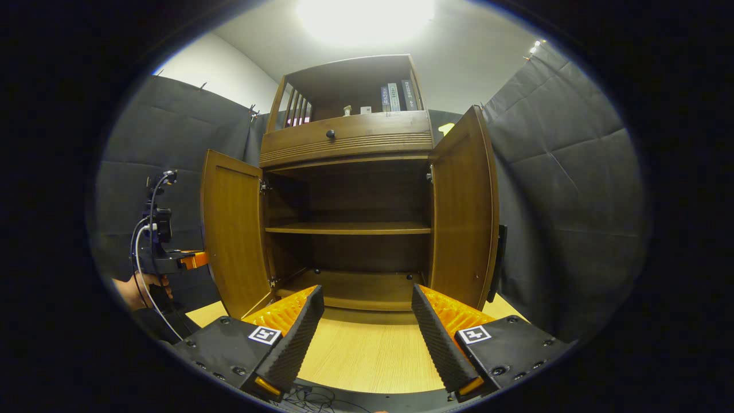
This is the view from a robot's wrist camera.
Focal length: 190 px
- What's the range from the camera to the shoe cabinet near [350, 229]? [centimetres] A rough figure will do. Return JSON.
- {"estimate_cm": 50}
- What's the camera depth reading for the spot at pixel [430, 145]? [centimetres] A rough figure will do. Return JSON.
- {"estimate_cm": 44}
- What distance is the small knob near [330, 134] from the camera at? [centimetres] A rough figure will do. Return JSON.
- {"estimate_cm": 47}
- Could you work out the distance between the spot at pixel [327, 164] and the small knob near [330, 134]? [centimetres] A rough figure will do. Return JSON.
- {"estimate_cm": 10}
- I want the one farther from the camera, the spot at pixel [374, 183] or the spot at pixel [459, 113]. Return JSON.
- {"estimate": "spot at pixel [459, 113]"}
